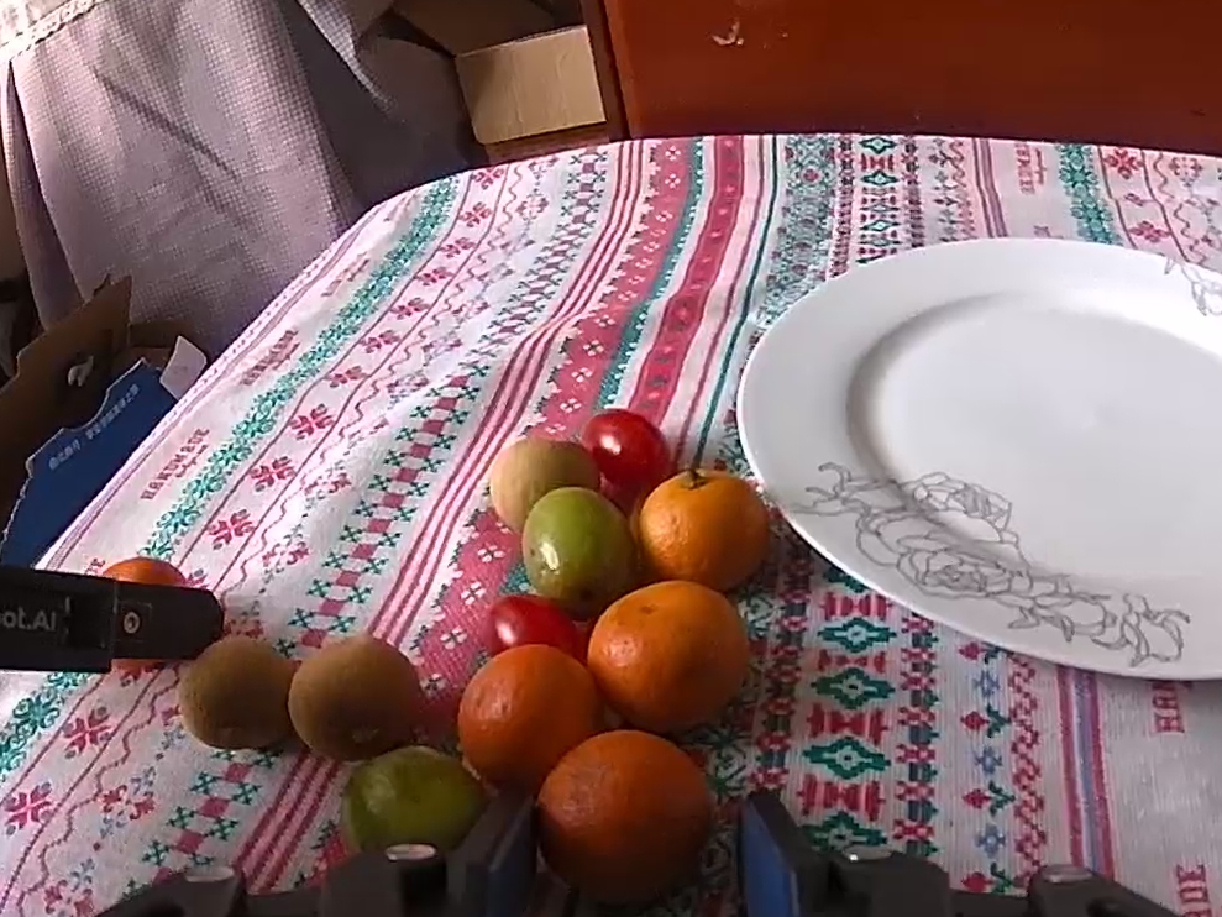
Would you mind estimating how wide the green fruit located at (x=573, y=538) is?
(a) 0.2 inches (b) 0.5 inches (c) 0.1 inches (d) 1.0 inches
(d)
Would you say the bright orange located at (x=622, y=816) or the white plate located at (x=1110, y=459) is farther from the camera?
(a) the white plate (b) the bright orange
(a)
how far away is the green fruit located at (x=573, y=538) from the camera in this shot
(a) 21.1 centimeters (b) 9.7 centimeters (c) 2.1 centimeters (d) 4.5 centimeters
(a)
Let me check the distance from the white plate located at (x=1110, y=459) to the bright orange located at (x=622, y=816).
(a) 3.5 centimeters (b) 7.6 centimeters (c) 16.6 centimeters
(c)
